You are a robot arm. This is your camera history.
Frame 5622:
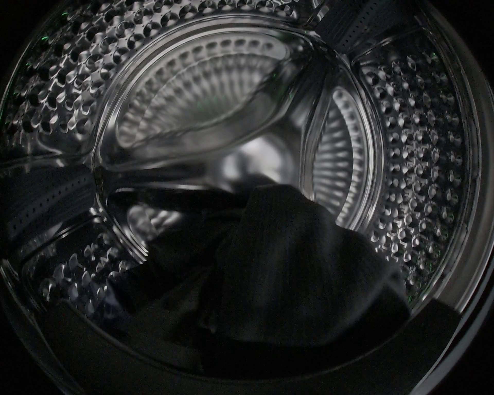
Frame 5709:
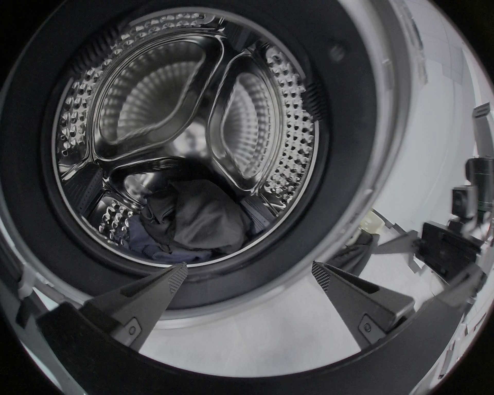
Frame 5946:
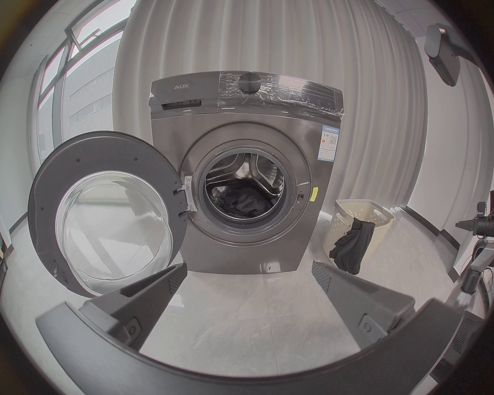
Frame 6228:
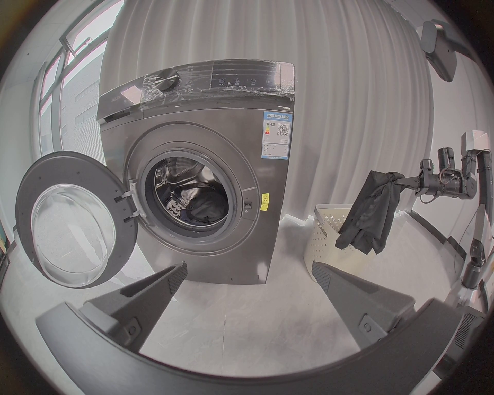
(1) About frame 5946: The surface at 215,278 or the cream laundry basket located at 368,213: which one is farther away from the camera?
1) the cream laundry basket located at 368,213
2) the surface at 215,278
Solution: 1
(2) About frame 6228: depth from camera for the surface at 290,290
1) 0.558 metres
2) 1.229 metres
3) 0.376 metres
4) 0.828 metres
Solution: 1
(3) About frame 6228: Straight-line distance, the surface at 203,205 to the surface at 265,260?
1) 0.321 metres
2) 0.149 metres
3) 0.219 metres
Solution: 1
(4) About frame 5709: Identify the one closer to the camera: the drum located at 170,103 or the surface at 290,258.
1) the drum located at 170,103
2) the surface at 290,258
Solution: 2
